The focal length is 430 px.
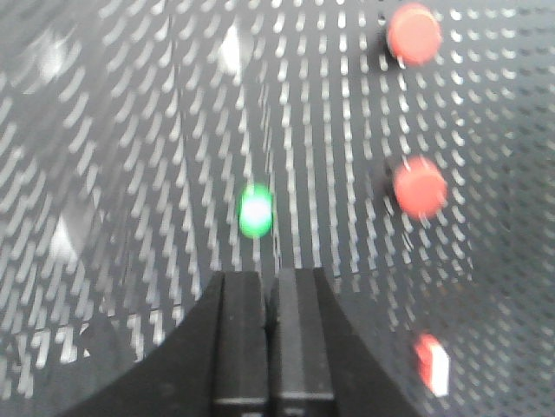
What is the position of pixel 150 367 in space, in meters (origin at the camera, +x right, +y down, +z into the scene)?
(-0.020, 0.029, 0.072)

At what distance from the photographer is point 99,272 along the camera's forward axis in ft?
1.008

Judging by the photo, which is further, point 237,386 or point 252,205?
point 252,205

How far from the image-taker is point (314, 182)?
12.87 inches

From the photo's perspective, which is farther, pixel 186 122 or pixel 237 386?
pixel 186 122

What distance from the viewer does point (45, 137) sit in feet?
0.937

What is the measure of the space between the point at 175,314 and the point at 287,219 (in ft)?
0.362

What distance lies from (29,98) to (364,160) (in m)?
0.238

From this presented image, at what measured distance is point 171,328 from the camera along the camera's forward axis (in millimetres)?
325

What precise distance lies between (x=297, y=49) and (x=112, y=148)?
0.147 meters

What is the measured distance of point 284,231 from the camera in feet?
1.080

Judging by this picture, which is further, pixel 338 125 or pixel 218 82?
pixel 338 125

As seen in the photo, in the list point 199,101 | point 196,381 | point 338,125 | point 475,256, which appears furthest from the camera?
point 475,256

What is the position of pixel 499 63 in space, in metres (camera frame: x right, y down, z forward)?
(0.184, -0.100, 0.342)

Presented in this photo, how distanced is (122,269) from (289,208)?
12.9cm

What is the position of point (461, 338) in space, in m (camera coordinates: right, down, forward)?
(0.172, 0.132, 0.384)

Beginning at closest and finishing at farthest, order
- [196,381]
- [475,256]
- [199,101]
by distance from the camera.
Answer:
[196,381], [199,101], [475,256]

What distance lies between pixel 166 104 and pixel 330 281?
0.608ft

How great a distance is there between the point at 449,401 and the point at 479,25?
327 millimetres

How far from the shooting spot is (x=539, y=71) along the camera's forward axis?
1.157 ft

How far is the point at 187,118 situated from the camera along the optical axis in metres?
0.300

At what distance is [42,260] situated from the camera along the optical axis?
11.78 inches

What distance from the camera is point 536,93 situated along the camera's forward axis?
355mm
